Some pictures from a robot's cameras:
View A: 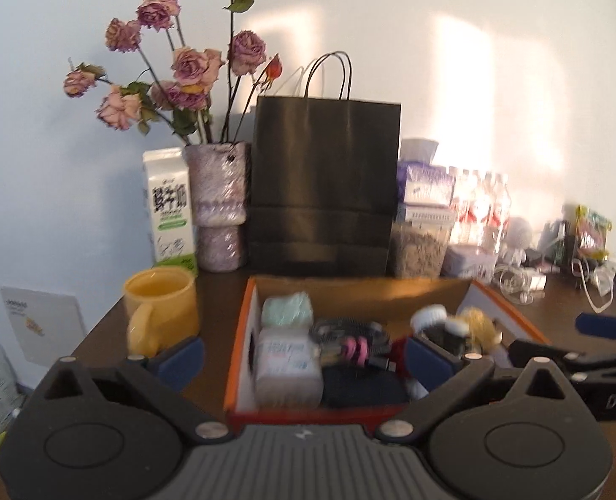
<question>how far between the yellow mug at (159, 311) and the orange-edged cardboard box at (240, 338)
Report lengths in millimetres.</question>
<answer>Approximately 117 mm.</answer>
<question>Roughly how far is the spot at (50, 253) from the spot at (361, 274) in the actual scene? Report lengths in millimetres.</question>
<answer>Approximately 838 mm.</answer>
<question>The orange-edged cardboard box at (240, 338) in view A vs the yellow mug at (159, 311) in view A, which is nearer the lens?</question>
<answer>The orange-edged cardboard box.</answer>
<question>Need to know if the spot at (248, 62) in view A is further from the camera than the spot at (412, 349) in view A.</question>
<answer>Yes.</answer>
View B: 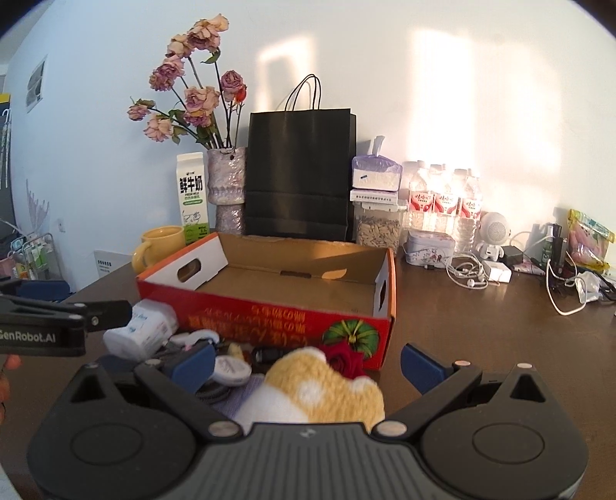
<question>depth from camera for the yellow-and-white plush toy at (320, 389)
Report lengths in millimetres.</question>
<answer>Approximately 194 mm.</answer>
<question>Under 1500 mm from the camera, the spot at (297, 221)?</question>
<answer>Yes.</answer>
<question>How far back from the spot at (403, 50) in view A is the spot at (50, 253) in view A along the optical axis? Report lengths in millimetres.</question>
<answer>Approximately 130 mm.</answer>
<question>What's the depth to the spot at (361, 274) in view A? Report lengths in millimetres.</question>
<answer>Approximately 580 mm.</answer>
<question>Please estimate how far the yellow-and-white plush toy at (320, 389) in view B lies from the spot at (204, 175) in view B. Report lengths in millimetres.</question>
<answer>Approximately 619 mm.</answer>
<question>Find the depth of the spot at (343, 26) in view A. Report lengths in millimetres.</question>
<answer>Approximately 531 mm.</answer>
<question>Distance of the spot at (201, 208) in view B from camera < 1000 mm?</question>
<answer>Yes.</answer>
